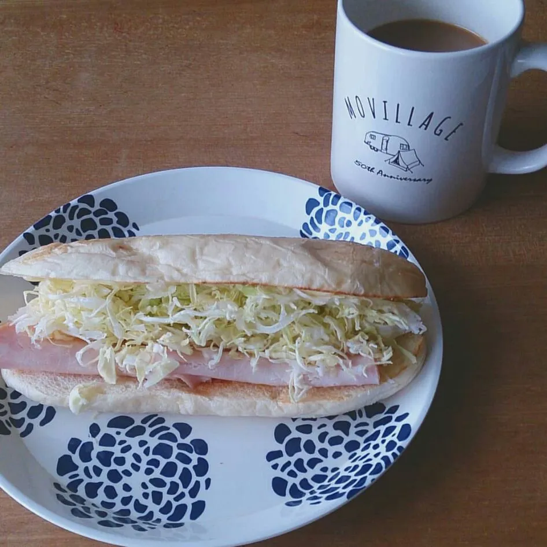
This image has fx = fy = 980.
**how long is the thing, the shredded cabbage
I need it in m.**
0.177 metres

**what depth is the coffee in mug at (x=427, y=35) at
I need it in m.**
0.440 metres

